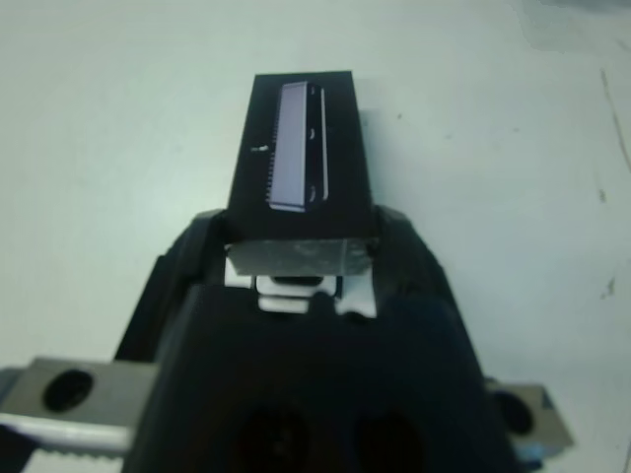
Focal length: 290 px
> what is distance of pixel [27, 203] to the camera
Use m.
0.22 metres
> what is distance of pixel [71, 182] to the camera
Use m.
0.22 metres
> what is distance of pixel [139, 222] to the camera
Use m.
0.20 metres
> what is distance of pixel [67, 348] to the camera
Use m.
0.19 metres
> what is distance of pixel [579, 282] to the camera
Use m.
0.15 metres
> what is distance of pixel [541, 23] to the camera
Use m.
0.18 metres
